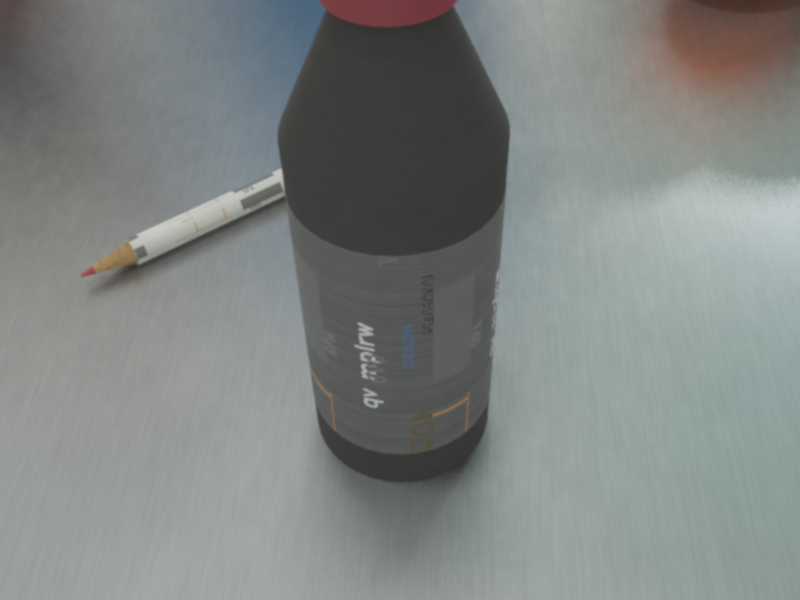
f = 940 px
From the viewpoint of this photo, the pen at column 193, row 223 is 351 millimeters away.
Comparing pixel column 387, row 361 and pixel column 139, row 172, the smaller distance from the camera belongs to pixel column 387, row 361.
The distance between the lens and pixel column 456, row 267 is 222 millimeters.
Of pixel column 281, row 206 and pixel column 361, row 571, nearest the camera position is pixel column 361, row 571.
Of the two, pixel column 492, row 162 and pixel column 472, row 28, the one nearest the camera is pixel column 492, row 162.
As the crow flies, pixel column 472, row 28 to the pen at column 193, row 223 is 185 millimeters.
